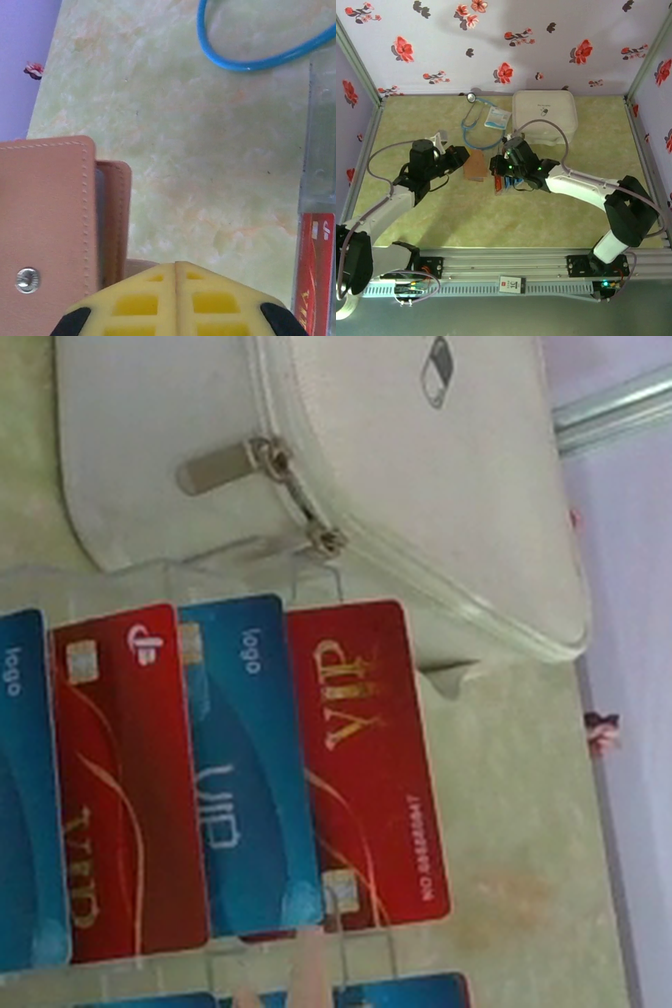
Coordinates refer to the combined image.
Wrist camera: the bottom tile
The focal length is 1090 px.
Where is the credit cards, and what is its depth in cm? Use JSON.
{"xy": [128, 785], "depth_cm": 26.9}
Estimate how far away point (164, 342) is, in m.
0.340
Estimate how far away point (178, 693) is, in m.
0.269
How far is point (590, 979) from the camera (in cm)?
67.2
